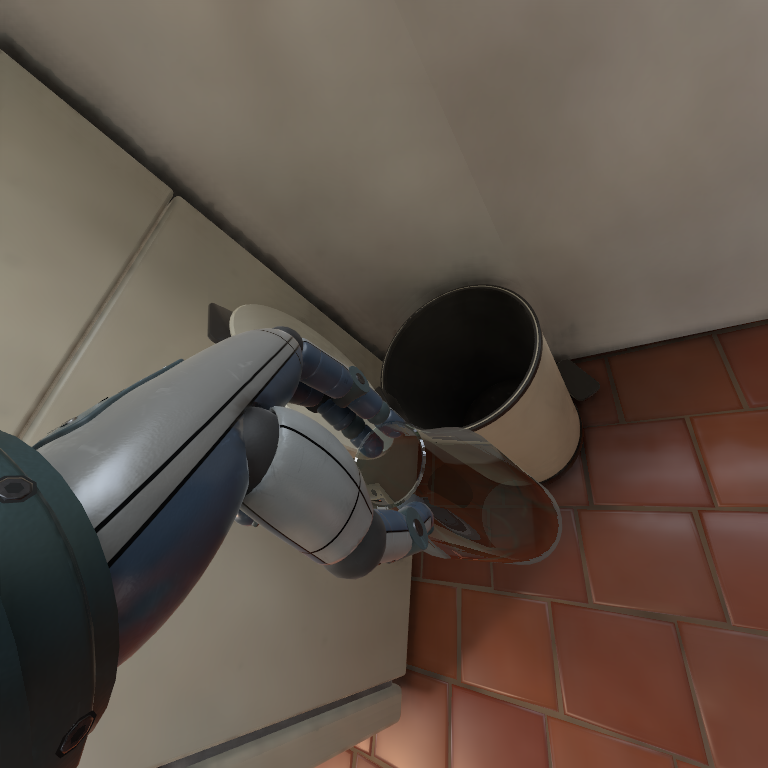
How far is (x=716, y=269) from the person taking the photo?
0.478 m

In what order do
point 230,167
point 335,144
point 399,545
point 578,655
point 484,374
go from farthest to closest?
point 484,374 > point 578,655 > point 230,167 > point 335,144 > point 399,545

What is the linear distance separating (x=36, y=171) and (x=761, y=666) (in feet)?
3.248

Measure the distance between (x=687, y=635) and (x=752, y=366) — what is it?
0.431 m

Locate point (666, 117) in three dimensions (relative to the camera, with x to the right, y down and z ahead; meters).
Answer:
(0.285, -0.269, 0.329)

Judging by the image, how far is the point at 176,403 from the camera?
67mm

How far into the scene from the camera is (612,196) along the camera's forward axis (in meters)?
0.402

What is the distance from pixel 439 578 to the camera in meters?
0.680

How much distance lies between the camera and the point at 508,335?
59.0 cm

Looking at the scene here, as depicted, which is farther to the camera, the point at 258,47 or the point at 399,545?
the point at 258,47

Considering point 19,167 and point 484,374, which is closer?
point 19,167

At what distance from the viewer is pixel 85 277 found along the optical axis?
0.327 metres

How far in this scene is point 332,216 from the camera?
0.466m

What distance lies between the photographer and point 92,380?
1.038ft

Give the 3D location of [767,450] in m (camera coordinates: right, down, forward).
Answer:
(0.574, 0.100, 0.488)

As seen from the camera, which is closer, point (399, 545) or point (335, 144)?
point (399, 545)

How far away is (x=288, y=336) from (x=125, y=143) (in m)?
0.493

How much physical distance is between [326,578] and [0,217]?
21.72 inches

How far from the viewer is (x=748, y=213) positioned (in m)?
0.403

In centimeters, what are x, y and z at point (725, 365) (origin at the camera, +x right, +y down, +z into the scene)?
(58.7, -3.2, 56.0)

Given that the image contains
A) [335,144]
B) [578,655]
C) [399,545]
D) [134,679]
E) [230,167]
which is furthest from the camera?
[578,655]

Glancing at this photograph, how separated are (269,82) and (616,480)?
2.482 feet

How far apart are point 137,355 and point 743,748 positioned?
84.6 cm
